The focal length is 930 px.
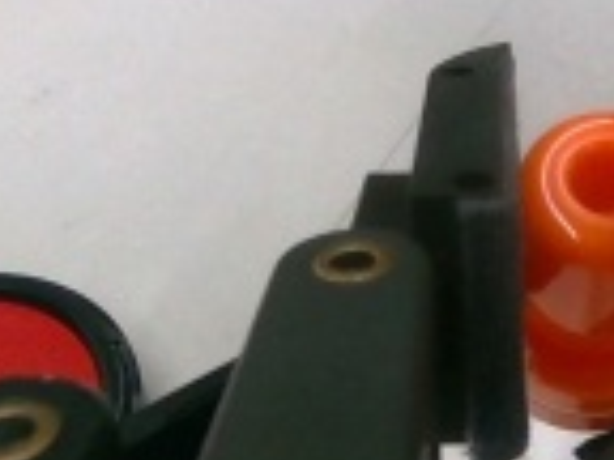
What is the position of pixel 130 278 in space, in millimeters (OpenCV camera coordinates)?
(-37, 11, 220)

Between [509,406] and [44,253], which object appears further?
[44,253]

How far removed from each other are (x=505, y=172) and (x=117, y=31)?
21.1 centimetres

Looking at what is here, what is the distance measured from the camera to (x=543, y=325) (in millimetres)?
98

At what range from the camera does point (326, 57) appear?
0.27 meters

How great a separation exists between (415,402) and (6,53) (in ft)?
0.76

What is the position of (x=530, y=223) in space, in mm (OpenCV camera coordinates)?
(23, -1, 94)

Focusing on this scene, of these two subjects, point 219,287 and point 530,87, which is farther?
point 530,87

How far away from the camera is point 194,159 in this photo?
242mm

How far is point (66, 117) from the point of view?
0.25 meters

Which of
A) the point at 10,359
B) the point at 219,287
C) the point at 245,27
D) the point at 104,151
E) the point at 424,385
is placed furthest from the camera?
the point at 245,27

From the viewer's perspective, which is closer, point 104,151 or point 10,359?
point 10,359

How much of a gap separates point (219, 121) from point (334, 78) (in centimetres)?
3.4

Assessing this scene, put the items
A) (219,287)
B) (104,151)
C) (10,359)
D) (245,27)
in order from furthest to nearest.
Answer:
(245,27) → (104,151) → (219,287) → (10,359)

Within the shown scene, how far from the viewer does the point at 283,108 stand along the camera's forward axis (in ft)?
0.83

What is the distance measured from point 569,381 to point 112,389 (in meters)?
0.11

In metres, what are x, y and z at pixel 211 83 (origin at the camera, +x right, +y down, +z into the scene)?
(-0.024, -0.039, 0.259)

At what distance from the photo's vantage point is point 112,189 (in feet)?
0.78

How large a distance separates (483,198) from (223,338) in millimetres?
136

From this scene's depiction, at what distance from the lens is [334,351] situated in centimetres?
6.5

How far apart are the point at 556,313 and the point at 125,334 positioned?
4.62 inches

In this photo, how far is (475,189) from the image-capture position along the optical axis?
3.09 inches

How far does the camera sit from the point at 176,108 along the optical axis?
253 millimetres
